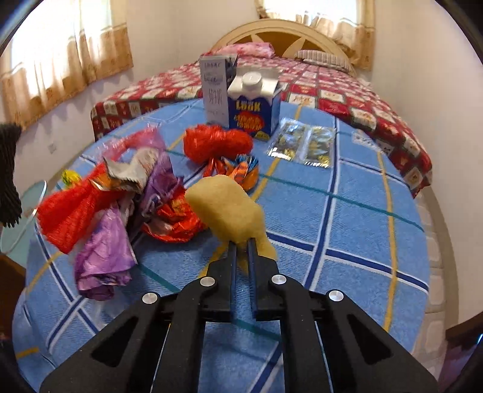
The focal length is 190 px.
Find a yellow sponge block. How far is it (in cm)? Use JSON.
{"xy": [222, 205], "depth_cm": 11.9}
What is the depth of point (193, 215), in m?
0.153
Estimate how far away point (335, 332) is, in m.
0.047
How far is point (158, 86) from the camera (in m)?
0.693
